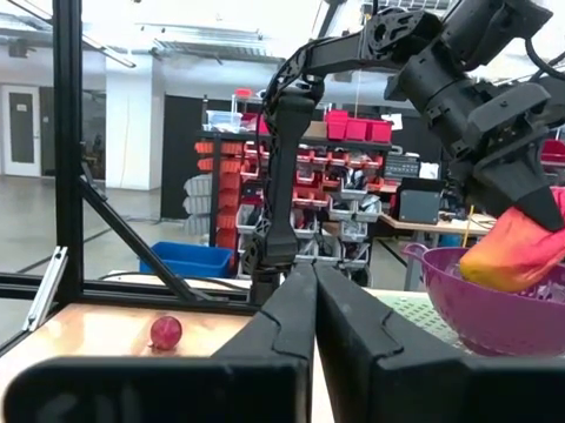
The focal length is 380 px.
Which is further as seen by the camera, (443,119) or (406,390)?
(443,119)

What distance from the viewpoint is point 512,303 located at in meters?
0.28

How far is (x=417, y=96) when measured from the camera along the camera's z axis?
0.39 meters

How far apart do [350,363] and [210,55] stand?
546.0cm

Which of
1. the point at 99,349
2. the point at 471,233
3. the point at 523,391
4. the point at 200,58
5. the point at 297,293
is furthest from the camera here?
the point at 200,58

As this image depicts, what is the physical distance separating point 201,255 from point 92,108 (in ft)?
12.19

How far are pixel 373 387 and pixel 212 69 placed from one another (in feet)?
17.94

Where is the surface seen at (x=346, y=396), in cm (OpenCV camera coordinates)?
(1.2, 3.5, 7.2)

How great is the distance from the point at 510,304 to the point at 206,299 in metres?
0.54

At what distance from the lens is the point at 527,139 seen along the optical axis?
311mm

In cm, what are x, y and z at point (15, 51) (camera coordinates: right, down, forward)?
(-350.0, -210.6, 485.4)

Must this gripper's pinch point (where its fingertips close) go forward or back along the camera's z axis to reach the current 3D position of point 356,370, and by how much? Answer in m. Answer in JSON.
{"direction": "back", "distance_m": 0.044}

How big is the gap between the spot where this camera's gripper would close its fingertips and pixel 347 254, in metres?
2.32

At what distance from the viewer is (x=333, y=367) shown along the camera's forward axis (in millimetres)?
81

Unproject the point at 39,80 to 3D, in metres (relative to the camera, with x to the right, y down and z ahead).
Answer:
(-3.215, -1.733, 4.902)

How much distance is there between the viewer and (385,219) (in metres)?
2.31

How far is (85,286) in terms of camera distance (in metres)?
0.73

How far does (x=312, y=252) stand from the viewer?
7.760 ft

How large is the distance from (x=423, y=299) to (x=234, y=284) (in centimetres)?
46.3

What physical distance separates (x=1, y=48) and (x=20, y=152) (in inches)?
53.16

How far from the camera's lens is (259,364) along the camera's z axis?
3.4cm

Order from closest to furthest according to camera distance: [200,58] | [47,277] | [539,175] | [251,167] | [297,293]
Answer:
[297,293], [539,175], [47,277], [251,167], [200,58]

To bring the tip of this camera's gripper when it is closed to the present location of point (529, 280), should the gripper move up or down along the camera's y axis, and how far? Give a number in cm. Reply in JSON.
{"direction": "down", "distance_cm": 3.9}

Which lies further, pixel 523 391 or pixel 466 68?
pixel 466 68

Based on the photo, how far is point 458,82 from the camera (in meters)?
0.37

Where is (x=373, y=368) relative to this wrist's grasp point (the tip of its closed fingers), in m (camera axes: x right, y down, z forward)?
(0.005, 0.005, -0.052)
